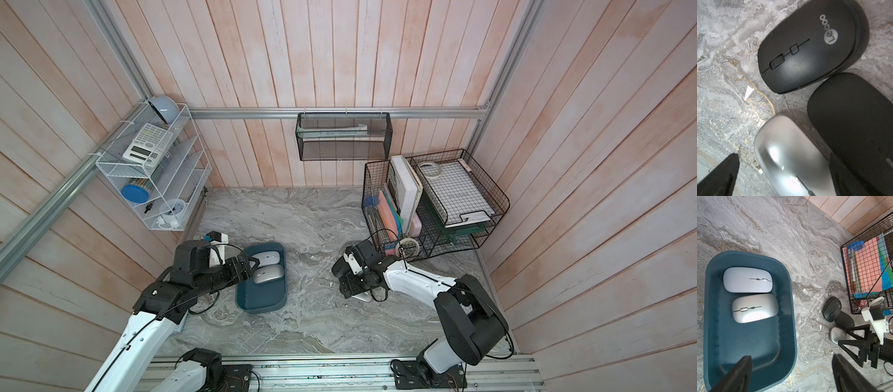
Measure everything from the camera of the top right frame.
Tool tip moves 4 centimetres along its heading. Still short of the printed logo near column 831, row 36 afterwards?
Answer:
No.
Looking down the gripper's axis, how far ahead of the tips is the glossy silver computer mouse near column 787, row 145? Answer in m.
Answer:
0.012 metres forward.
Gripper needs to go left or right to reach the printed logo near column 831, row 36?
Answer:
Right.
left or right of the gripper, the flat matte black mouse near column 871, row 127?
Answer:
The answer is right.
